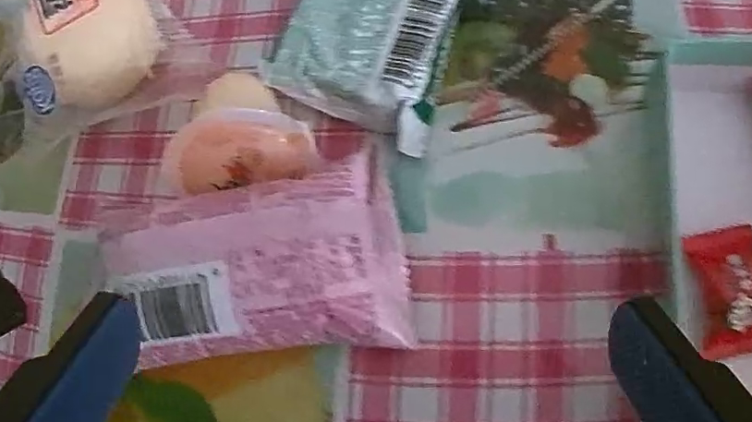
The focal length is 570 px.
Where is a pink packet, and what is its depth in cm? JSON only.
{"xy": [264, 265], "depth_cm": 14.8}
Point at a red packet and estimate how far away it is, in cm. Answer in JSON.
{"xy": [726, 261], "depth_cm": 14.5}
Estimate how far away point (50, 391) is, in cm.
7.0
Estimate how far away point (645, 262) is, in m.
0.163
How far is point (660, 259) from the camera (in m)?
0.162
